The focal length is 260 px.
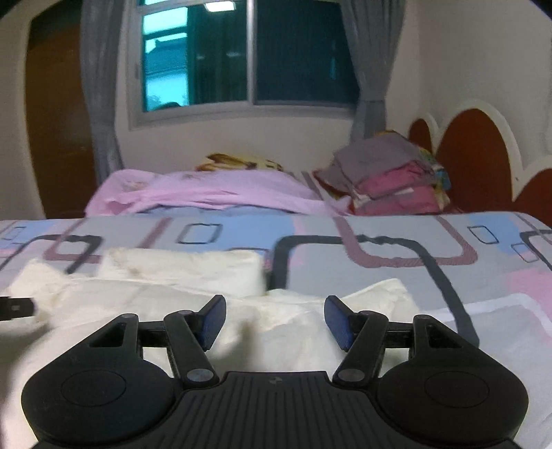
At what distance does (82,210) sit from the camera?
5.465 ft

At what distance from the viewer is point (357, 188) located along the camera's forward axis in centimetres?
116.5

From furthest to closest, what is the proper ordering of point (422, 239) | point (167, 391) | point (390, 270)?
point (422, 239), point (390, 270), point (167, 391)

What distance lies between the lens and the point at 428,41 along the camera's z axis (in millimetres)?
1149

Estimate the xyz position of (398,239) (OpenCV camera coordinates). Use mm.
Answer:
(201, 3, 392)

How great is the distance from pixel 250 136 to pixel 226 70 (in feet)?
1.66

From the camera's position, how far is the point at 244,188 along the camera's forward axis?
2.043 ft

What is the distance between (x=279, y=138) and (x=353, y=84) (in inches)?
26.32

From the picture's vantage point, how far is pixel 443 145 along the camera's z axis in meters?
1.18

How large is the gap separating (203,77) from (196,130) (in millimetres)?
378

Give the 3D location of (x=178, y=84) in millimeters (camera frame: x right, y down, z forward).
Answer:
(-673, -1055, 1450)

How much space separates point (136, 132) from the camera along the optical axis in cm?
151.4

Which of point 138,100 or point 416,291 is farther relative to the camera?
point 138,100

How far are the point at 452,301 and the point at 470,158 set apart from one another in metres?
1.14

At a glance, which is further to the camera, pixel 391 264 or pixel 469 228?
pixel 469 228

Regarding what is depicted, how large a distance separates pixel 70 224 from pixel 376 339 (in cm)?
63.0

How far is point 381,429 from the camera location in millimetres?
37

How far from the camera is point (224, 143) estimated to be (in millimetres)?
1604

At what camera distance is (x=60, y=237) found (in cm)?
40.1

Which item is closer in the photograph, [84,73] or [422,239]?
[422,239]

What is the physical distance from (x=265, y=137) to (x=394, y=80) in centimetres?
101.2

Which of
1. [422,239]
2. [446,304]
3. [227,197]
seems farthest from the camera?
[227,197]

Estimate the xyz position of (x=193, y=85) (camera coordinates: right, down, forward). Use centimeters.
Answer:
(-55.9, -103.5, 146.4)
